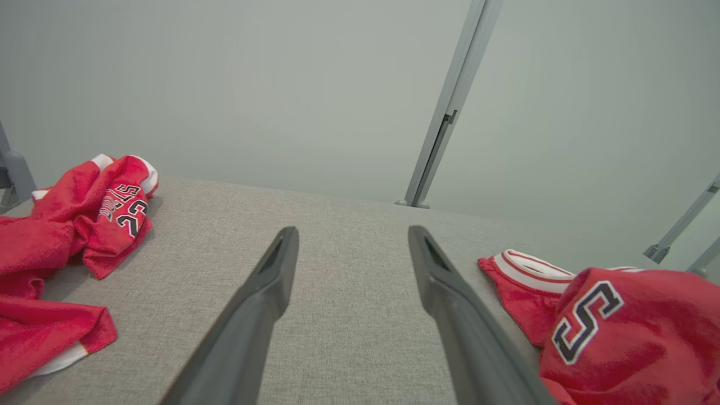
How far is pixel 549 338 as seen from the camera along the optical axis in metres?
0.226

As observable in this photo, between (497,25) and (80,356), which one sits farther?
(497,25)

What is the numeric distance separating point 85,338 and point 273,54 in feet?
1.775

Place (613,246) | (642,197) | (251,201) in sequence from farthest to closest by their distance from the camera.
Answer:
1. (642,197)
2. (613,246)
3. (251,201)

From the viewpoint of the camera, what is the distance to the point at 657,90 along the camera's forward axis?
2.212 ft

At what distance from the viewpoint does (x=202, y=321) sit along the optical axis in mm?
210

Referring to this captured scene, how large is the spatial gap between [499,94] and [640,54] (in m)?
0.355

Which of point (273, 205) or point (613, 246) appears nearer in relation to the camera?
point (273, 205)

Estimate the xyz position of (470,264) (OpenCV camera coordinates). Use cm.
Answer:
(13.8, 8.6, 34.4)

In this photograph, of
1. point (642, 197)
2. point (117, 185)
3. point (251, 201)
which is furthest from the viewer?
point (642, 197)

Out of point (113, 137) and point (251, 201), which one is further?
point (113, 137)

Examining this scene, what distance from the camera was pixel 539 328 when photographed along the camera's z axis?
25.7 cm

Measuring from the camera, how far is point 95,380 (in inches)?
6.41

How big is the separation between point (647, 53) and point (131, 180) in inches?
41.17

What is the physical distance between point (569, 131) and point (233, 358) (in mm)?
905

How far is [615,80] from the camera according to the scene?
0.659 metres

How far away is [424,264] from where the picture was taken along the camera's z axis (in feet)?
0.277

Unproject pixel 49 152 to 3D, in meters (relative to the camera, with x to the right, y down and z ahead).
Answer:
(-0.695, -0.097, 0.588)

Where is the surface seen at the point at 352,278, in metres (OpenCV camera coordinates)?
(-0.007, 0.084, 0.280)

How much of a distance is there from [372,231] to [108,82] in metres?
0.614

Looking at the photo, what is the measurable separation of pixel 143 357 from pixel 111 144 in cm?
62.5

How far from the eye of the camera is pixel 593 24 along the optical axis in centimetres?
59.4

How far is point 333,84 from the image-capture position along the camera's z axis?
1.982 feet
